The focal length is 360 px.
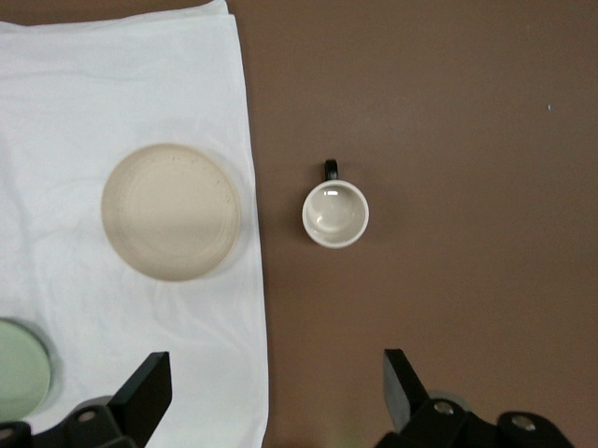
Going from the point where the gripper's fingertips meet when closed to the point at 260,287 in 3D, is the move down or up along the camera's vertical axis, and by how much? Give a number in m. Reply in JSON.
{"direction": "down", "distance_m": 0.046}

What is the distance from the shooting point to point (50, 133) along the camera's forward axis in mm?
584

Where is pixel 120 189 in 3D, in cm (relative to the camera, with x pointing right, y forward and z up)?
(-29.6, 58.8, 5.8)

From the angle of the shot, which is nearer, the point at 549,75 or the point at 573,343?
the point at 549,75

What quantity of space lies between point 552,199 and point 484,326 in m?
0.241

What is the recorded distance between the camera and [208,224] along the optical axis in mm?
598

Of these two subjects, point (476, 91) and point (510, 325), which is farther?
point (510, 325)

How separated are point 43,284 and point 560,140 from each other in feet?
2.946

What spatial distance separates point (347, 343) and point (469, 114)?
1.423 feet

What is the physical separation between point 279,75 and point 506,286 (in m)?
0.516

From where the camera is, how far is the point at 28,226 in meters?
0.609

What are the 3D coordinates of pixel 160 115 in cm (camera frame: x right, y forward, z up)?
(-22.6, 57.6, 17.7)

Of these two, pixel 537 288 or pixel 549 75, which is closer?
pixel 549 75

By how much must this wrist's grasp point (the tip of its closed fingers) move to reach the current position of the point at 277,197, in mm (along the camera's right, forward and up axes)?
(-28, 435, 106)

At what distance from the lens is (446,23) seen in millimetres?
549

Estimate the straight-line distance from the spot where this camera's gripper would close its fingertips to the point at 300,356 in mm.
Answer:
510

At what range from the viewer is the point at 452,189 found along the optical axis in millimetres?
590

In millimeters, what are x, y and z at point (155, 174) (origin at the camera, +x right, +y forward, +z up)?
(-237, 586, 84)

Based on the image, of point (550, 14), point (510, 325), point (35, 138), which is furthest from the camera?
point (510, 325)

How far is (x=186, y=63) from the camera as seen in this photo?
0.563 m

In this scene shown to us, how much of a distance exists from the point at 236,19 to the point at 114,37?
0.195m

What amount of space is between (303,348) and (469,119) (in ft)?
1.557

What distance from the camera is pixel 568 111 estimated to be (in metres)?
0.566

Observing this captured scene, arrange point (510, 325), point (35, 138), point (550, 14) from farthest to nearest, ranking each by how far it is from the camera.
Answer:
point (510, 325) → point (35, 138) → point (550, 14)

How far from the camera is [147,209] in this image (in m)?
0.595

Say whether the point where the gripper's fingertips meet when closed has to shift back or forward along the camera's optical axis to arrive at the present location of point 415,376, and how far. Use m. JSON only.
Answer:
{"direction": "back", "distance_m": 0.041}

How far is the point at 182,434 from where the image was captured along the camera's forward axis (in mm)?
669
